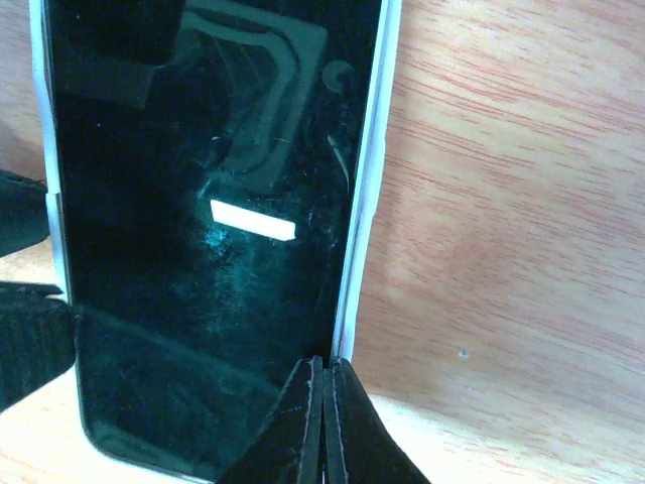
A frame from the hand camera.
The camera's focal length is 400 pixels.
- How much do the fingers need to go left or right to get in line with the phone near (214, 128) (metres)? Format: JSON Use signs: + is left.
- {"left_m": 0.024}
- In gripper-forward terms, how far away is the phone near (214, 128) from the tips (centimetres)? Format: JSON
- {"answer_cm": 1.8}
